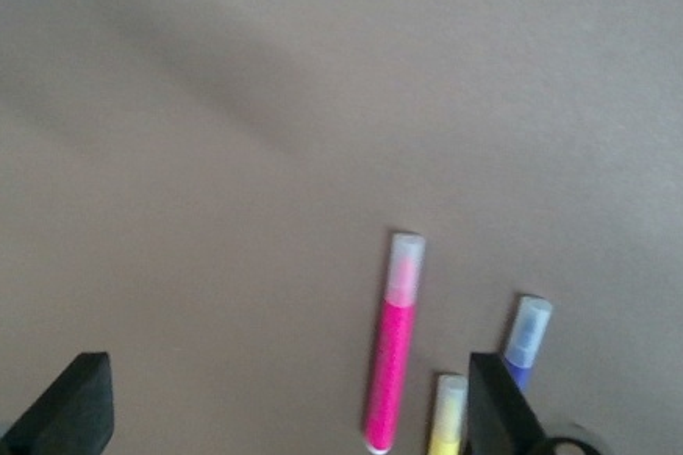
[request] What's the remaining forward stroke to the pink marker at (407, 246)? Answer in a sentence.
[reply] To be level with the pink marker at (407, 246), the gripper must still advance 5.5 inches.
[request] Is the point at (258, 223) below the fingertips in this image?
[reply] No.
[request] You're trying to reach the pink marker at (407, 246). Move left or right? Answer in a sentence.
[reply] In this image, the pink marker at (407, 246) sits on the gripper's right.
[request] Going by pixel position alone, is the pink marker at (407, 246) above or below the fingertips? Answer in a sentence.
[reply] In the image, the pink marker at (407, 246) is above the fingertips.
